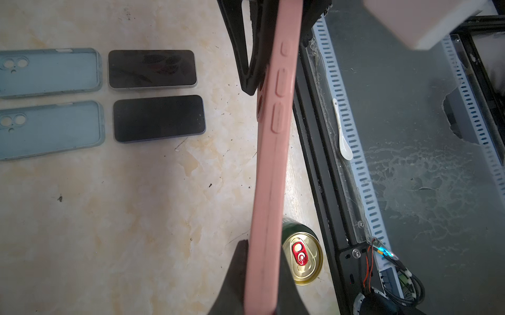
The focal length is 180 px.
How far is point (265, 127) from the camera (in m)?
0.065
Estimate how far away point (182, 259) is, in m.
0.287
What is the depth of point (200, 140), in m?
0.325
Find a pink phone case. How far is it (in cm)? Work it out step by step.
Position in the image: (276, 90)
Edges: (257, 156), (287, 158)
Size in pixels = √((287 - 257)² + (158 - 156)²) = 30 px
Physical size ≈ 1.1 cm
Depth = focal length × physical size / size in pixels = 180 × 1.1 / 30 = 6.6 cm
